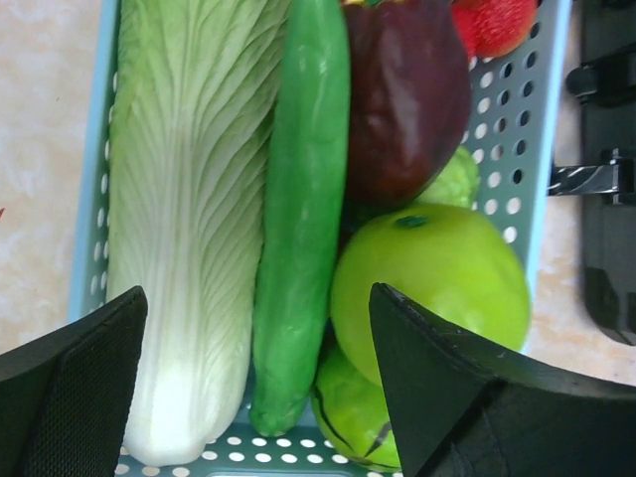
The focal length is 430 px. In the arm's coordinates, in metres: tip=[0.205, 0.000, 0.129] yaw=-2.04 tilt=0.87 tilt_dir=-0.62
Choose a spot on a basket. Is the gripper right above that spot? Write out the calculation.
Basket: at (509, 138)
Going straight down, the gripper lands at: (247, 283)
Gap right in the picture: about 0.141 m
Gap up in the picture: about 0.071 m
Picture right, in the arm's axes = (cos(yaw), sin(yaw)) = (cos(-2.04), sin(-2.04)) = (-0.452, -0.892)
Picture up, in the arm's axes = (-sin(yaw), cos(yaw)) = (0.892, -0.452)
Move = gap right * picture right + gap up * picture up = 0.141 * (-0.452, -0.892) + 0.071 * (0.892, -0.452) = (0.000, -0.158) m
Target = tip + move = (0.205, 0.000) + (0.000, -0.158) = (0.205, -0.158) m
Length of the move = sqrt(0.000^2 + (-0.158)^2) = 0.158 m
Lined up (within 0.02 m)? 0.158 >= 0.02, so no
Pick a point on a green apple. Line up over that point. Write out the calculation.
Green apple: at (430, 248)
Going straight down, the gripper lands at: (247, 283)
Gap right in the picture: about 0.062 m
Gap up in the picture: about 0.015 m
Picture right, in the arm's axes = (cos(yaw), sin(yaw)) = (cos(-2.04), sin(-2.04)) = (-0.452, -0.892)
Picture up, in the arm's axes = (-sin(yaw), cos(yaw)) = (0.892, -0.452)
Move = gap right * picture right + gap up * picture up = 0.062 * (-0.452, -0.892) + 0.015 * (0.892, -0.452) = (-0.015, -0.062) m
Target = tip + move = (0.205, 0.000) + (-0.015, -0.062) = (0.190, -0.062) m
Length of the move = sqrt((-0.015)^2 + (-0.062)^2) = 0.064 m
Lined up to begin with (within 0.02 m)? 0.064 >= 0.02, so no
